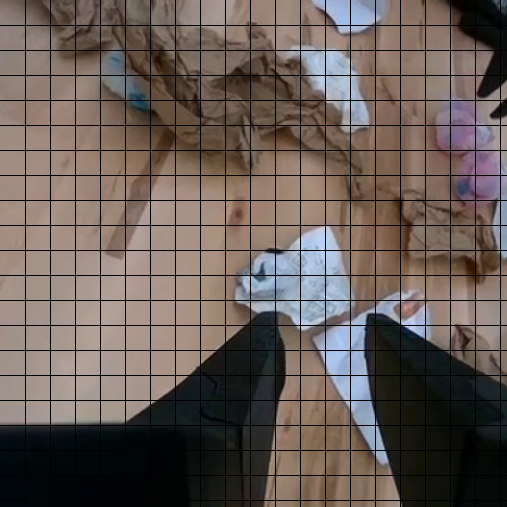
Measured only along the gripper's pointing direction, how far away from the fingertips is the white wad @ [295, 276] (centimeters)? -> 13.8 centimeters
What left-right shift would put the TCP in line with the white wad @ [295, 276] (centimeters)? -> left: 0.5 centimeters
